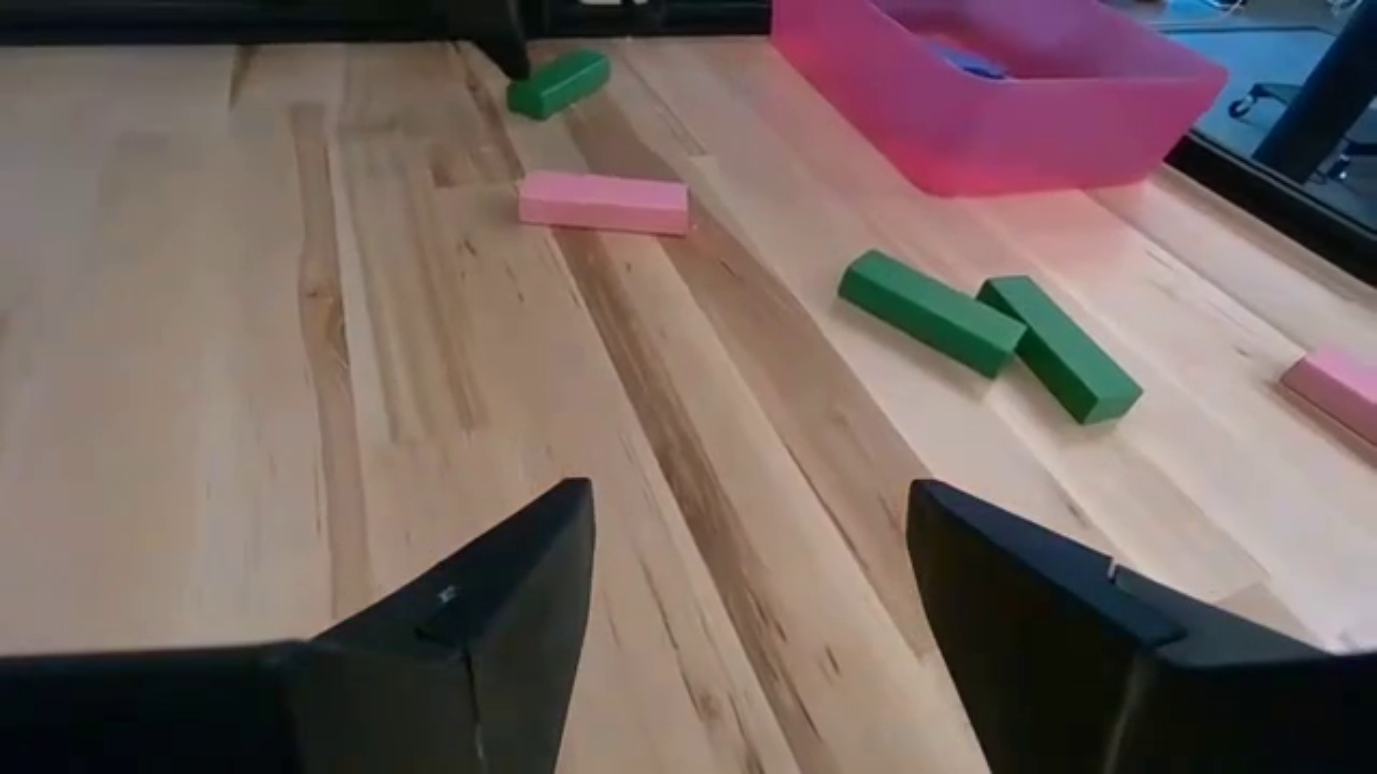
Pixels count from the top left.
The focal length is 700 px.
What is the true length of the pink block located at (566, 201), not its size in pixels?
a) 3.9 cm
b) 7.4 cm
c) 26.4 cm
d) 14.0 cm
b
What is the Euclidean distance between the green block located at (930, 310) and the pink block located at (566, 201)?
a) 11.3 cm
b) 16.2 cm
b
